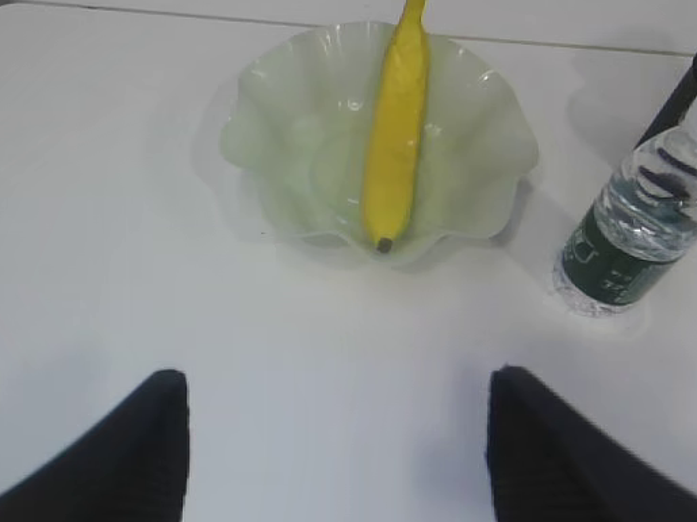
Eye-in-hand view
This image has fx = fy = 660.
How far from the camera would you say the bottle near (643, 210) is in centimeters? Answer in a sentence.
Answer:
Looking through the camera, the bottle near (643, 210) is about 37.2 centimeters away.
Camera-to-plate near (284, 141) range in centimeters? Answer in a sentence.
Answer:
The camera sees the plate near (284, 141) at a depth of 50.0 centimeters.
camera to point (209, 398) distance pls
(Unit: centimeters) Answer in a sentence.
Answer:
Point (209, 398) appears at a camera distance of 40.9 centimeters.
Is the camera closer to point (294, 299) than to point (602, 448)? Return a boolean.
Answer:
False
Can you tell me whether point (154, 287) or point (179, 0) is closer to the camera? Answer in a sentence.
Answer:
Of the two, point (154, 287) and point (179, 0), the one nearest the camera is point (154, 287).
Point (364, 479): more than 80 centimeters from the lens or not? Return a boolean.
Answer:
False
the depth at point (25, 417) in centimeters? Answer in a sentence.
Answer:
Point (25, 417) is at a depth of 39.4 centimeters.
